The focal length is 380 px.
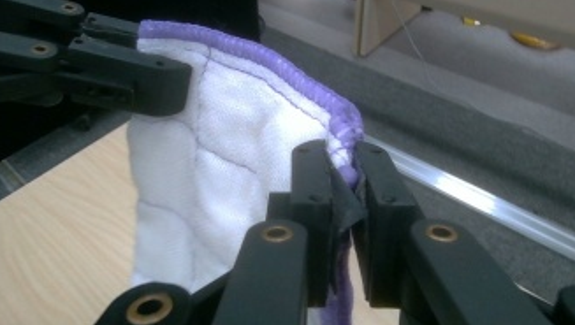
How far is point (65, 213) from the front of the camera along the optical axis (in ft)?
1.684

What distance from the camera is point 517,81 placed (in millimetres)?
1572

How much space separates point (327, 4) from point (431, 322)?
2254mm

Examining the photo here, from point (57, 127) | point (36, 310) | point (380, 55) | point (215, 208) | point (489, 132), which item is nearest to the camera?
point (215, 208)

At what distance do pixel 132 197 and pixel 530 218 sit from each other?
1.125 meters

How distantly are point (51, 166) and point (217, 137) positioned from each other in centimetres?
155.8

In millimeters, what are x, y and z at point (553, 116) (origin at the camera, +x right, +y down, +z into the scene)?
(1021, -176, 1419)

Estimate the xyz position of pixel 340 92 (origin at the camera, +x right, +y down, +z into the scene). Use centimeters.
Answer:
(22.5, -29.9, 160.0)

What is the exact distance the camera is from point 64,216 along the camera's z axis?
511 millimetres

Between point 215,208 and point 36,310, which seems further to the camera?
point 36,310

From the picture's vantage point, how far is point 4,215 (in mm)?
519

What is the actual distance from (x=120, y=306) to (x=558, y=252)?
1.309m

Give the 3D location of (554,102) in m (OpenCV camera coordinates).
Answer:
(1.068, -0.239, 1.472)

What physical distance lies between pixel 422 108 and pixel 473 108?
20.0 cm

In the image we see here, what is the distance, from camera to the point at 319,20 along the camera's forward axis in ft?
6.575

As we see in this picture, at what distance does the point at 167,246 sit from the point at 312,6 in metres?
2.152

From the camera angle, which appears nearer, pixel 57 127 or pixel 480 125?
pixel 480 125

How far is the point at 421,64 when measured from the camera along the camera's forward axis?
1696 millimetres

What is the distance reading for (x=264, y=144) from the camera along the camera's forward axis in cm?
12.9

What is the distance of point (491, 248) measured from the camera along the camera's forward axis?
43.31 inches

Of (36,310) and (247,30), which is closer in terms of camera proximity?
(36,310)

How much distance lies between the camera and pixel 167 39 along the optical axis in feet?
0.443

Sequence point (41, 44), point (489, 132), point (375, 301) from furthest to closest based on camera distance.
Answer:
point (489, 132), point (41, 44), point (375, 301)
